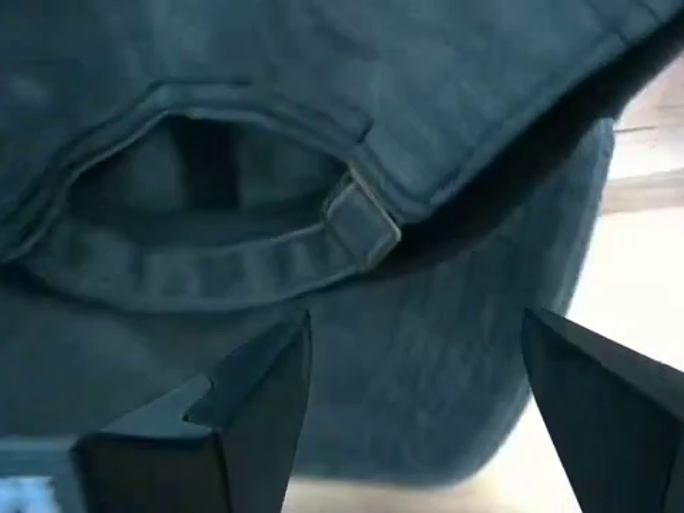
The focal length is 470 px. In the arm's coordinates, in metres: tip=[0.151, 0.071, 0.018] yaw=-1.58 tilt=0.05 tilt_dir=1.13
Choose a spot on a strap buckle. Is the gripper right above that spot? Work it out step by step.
Strap buckle: pixel (362, 214)
Spot straight below the gripper: (422, 280)
Gap right in the image ≈ -0.016 m
Gap up in the image ≈ 0.022 m
Image right, in the arm's axes = (cos(yaw), sin(yaw)) = (cos(-1.58), sin(-1.58)) = (-0.009, -1.000)
Image up, in the arm's axes = (-sin(yaw), cos(yaw)) = (1.000, -0.009)
Move = gap right · image right + gap up · image up = -0.016 · (-0.009, -1.000) + 0.022 · (1.000, -0.009) = (0.022, 0.016) m
Goal = tip + move = (0.151, 0.071) + (0.022, 0.016) = (0.173, 0.087) m
Distance to move = √(0.022² + 0.016²) = 0.027 m
Lined up (within 0.02 m)? 0.027 ≥ 0.02, so no
